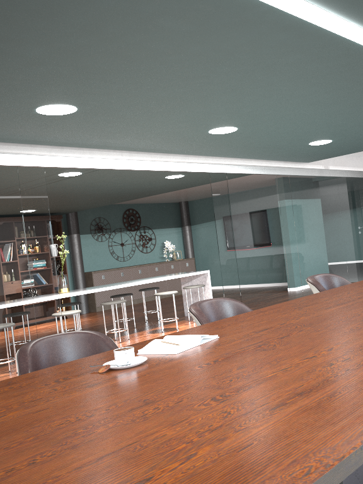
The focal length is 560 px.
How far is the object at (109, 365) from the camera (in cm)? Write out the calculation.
Edge pixels: (89, 365), (130, 364)
Real span ≈ 13.3 cm
Span in the image = √((130 - 89)² + (365 - 364)²) = 41 px
Distance = focal length × real span / span in the image = 560 × 13.3 / 41 = 181.7 cm
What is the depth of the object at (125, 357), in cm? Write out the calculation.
Edge pixels: (104, 365), (145, 356)
Real span ≈ 13.9 cm
Span in the image = √((145 - 104)² + (365 - 356)²) = 42 px
Distance = focal length × real span / span in the image = 560 × 13.9 / 42 = 185.3 cm
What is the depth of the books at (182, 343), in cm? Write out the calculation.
Edge pixels: (137, 354), (218, 336)
Real span ≈ 31.4 cm
Span in the image = √((218 - 137)² + (354 - 336)²) = 83 px
Distance = focal length × real span / span in the image = 560 × 31.4 / 83 = 211.9 cm
